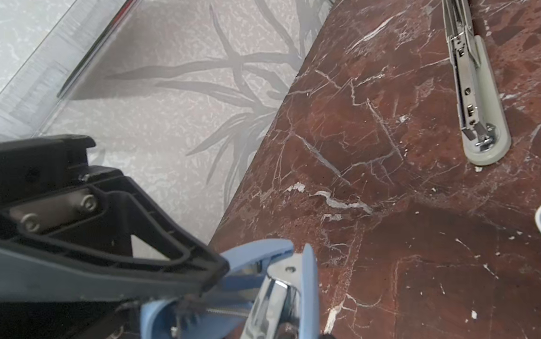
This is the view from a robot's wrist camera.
Give me the range from the camera to point (145, 171). [cm] No need to be exact. Return JSON. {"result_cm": 67}
Check whether the distance from the camera to point (428, 97) is below 20 cm. Return JSON. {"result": false}
Looking at this photo, would you say point (348, 256) is nearer to the camera than point (488, 137)? Return JSON. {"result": false}
From the camera, how far is point (432, 171)? [cm] No need to be exact. Return JSON. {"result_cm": 30}
What distance separates point (120, 51) from the camera? [cm] No need to be exact. Return JSON. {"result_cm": 64}
Is point (414, 172) more distant from the camera than 20 cm? Return JSON. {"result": true}
